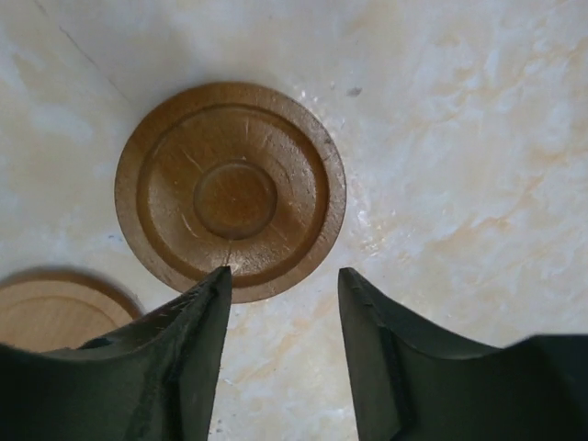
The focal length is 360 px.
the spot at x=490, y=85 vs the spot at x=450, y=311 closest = spot at x=490, y=85
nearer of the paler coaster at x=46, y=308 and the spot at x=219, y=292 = spot at x=219, y=292
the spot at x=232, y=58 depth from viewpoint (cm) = 16.2
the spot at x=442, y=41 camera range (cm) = 17.5
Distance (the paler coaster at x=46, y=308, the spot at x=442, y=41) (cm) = 23.6
